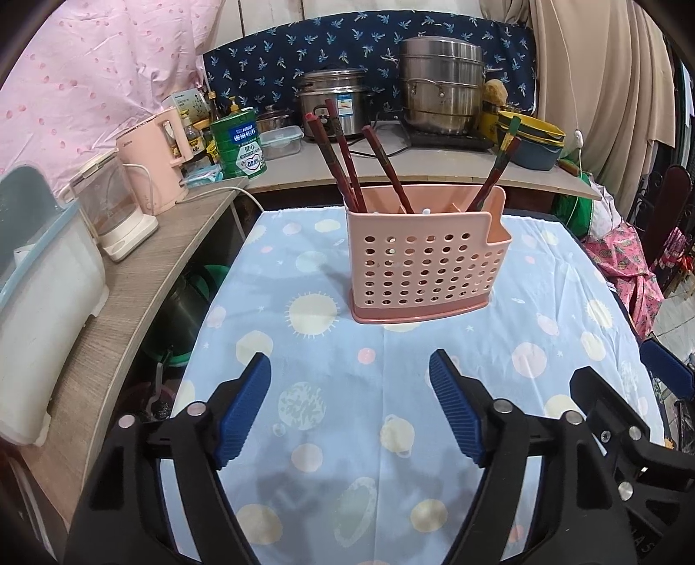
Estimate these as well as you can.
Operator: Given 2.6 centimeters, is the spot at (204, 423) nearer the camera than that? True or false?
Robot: false
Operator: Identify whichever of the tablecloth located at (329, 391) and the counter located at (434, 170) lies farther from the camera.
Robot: the counter
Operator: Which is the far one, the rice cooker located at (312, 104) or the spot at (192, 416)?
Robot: the rice cooker located at (312, 104)
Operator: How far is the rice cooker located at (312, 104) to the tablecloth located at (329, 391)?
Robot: around 83.5 centimeters
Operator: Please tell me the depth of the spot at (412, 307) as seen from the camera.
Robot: around 30.3 centimeters
